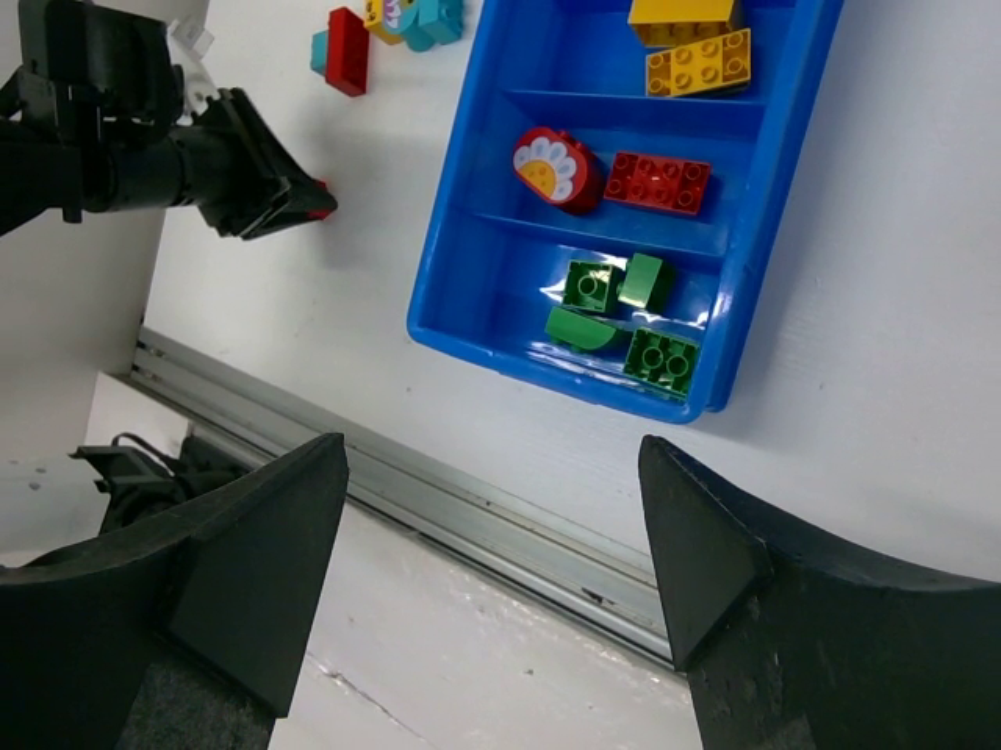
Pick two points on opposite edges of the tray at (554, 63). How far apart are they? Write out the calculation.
Real size ~ 20.6 cm
Edge pixels: (453, 126), (780, 219)
Size in pixels = sqrt((780 - 453)**2 + (219 - 126)**2) = 340 px
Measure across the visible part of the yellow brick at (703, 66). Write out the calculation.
Real size ~ 6.2 cm
Edge pixels: (646, 79), (749, 56)
Size in pixels = sqrt((749 - 646)**2 + (79 - 56)**2) = 106 px
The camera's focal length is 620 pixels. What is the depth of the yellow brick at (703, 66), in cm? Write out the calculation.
Depth = focal length * real size / size in pixels = 620 * 6.2 / 106 = 36.3 cm
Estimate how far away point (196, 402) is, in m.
0.663
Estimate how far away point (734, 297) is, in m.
0.300
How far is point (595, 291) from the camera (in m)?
0.399
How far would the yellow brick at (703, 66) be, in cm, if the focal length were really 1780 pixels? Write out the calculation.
Depth = focal length * real size / size in pixels = 1780 * 6.2 / 106 = 104.1 cm
